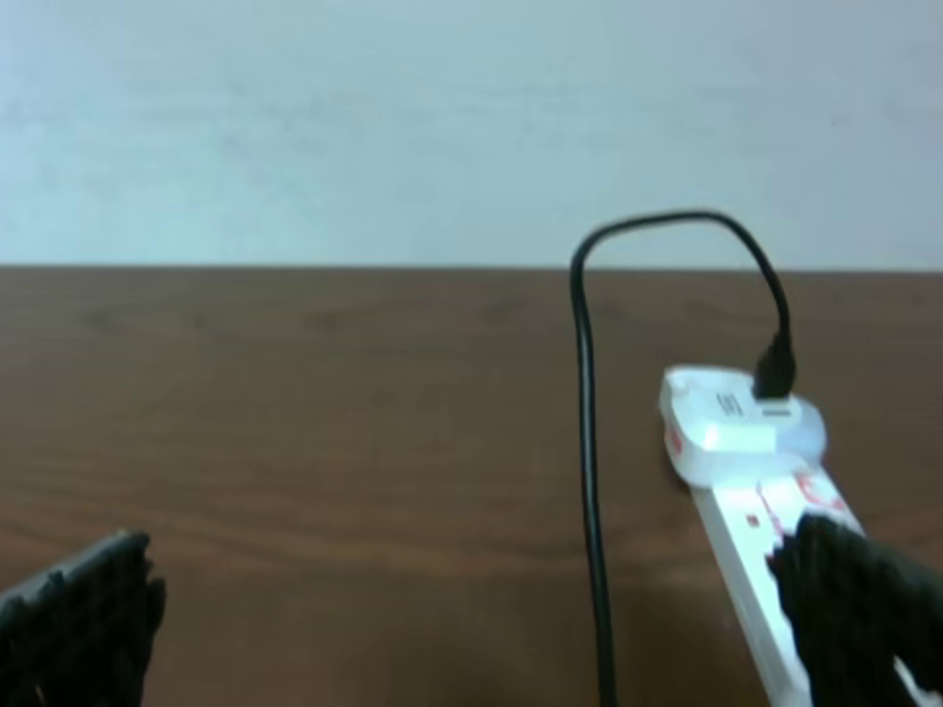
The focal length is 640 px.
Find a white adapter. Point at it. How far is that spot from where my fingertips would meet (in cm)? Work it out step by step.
Where the fingertips would meet: at (446, 584), depth ≈ 9.5 cm
White adapter: at (743, 438), depth ≈ 29.6 cm
Ahead = object depth - fingertip depth = 29.6 - 9.5 = 20.1 cm
Right of the fingertips ≈ 13.8 cm
Down from the fingertips ≈ 0.6 cm
Straight-line distance = √(ahead² + right² + down²) = √(20.1² + 13.8² + 0.6²) = 24.4 cm
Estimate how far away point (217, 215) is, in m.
0.587
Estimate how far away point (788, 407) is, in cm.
30.8
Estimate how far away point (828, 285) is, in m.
0.549
